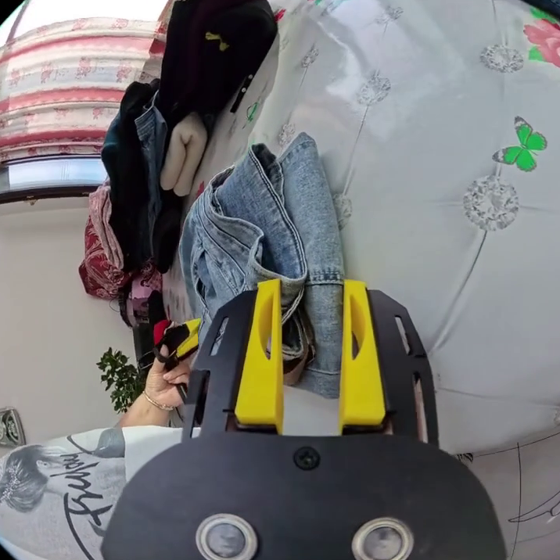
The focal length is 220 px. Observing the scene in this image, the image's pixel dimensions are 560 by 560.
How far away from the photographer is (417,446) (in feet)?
0.13

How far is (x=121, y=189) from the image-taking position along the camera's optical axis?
49.6 centimetres

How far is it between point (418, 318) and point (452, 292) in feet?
0.08

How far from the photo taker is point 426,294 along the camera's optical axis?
0.348 feet

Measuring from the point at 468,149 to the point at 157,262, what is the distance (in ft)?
3.28

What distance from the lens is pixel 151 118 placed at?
0.37 meters

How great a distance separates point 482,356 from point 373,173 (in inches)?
5.24

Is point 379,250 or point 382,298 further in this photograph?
point 379,250

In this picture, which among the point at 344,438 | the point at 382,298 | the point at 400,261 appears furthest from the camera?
the point at 400,261

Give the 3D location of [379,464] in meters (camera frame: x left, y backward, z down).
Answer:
(-0.023, -0.038, 0.045)

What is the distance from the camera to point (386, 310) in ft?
0.29

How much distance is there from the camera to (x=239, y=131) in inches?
12.83

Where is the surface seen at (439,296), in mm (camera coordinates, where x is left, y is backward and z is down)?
(-87, -100, 8)

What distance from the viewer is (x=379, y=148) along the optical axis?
127 millimetres

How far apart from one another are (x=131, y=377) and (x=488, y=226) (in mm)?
1334

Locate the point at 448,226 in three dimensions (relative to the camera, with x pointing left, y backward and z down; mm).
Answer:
(-91, -95, -30)

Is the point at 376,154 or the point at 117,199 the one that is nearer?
the point at 376,154

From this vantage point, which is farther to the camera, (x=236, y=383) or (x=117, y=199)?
(x=117, y=199)

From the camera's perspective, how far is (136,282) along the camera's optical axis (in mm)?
1218

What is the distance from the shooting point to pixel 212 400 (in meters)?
0.06

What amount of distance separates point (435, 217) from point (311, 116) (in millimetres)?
160

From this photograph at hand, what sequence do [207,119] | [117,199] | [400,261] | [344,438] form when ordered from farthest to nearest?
[117,199]
[207,119]
[400,261]
[344,438]
